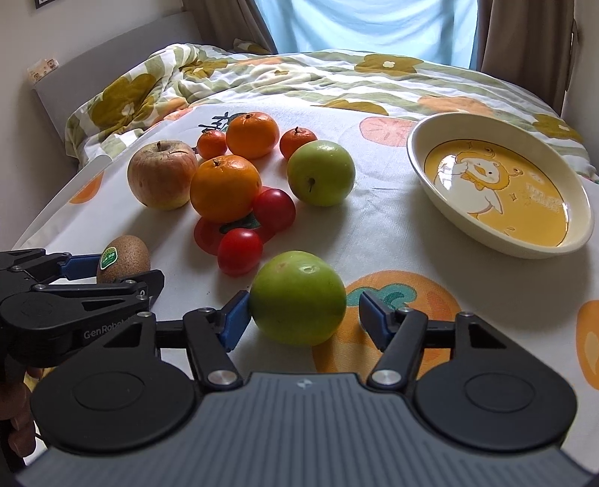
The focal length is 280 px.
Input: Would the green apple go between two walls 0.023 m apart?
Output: no
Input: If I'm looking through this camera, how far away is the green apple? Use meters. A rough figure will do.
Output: 0.12 m
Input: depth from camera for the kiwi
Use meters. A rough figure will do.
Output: 0.18 m
